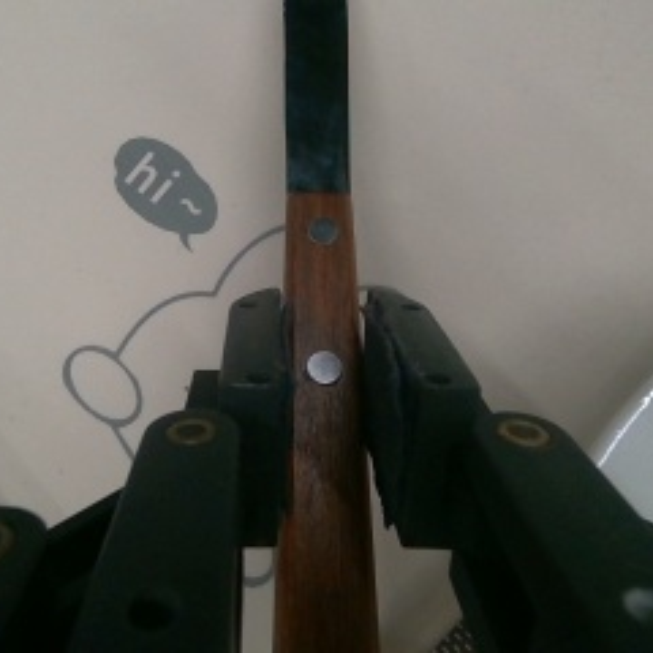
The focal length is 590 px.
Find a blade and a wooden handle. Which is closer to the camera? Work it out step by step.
Blade: at (314, 58), depth: about 12.3 cm
Wooden handle: at (327, 602), depth: about 8.5 cm
Compare the depths: 8.5 < 12.3
Closer to the camera: wooden handle
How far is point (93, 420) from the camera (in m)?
0.137
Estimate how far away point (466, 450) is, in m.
0.074
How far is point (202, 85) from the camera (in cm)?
15.2
